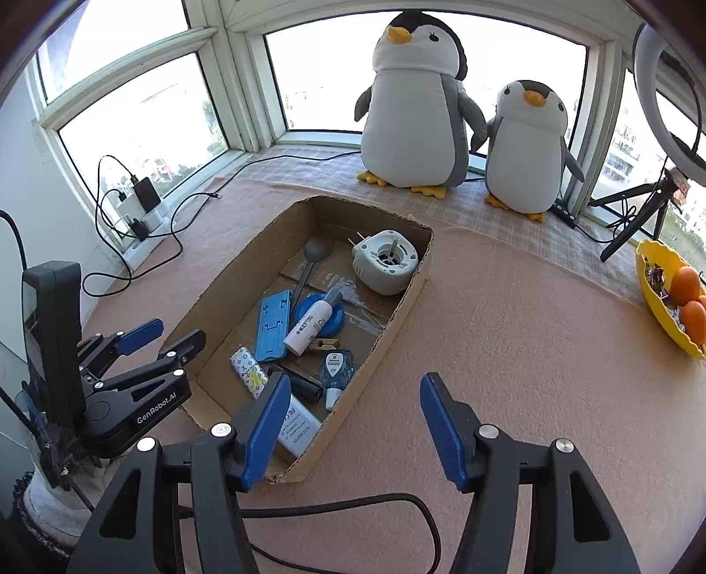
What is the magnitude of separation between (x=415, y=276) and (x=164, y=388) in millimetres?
203

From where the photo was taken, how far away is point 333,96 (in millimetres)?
461

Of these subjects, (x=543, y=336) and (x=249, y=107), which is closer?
(x=543, y=336)

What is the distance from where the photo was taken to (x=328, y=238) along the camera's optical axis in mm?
337

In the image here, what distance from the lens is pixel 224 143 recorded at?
550mm

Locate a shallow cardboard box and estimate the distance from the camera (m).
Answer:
(397, 310), 0.210 m

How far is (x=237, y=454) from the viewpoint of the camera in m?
0.068

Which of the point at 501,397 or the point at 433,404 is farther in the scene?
the point at 501,397

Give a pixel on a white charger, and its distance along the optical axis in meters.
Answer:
[295, 425], 0.193 meters

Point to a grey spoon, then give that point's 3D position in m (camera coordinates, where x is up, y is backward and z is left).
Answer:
[312,261], at (0.053, -0.313, 0.049)

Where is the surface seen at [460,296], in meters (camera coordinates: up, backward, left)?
(0.011, -0.281, -0.115)

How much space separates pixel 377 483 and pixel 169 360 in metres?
0.186

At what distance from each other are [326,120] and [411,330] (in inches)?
21.12

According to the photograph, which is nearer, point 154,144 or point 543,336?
point 543,336

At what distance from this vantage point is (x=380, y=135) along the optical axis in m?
0.352

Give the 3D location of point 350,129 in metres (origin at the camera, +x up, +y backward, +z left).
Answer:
(0.399, -0.521, 0.010)

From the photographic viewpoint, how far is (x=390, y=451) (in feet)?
0.669

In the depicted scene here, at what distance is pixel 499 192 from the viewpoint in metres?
0.344

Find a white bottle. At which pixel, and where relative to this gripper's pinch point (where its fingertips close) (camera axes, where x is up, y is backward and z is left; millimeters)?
[308, 324], offset (21, -111, 42)

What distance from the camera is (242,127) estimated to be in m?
0.523

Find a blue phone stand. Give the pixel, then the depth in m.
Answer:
(272, 324), 0.266 m

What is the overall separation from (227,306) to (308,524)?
229mm

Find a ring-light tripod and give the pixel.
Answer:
[640,213]
